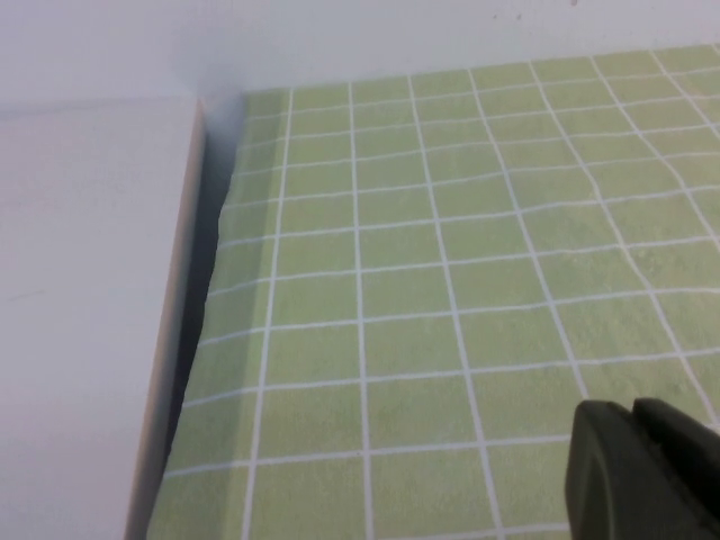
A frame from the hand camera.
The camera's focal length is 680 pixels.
Q1. Is the point at <618, 77> in front of the flat white panel seen at <90, 315>, as seen from the camera?
A: Yes
B: No
A1. B

Q2. What's the difference between how far the point at <194, 131> is and how far the point at <278, 259> is from the camera?
A: 22 cm
B: 13 cm
A2. B

Q3. Is the point at <314, 52> more remote from the camera than the point at <287, 210>?
A: Yes
B: No
A3. A

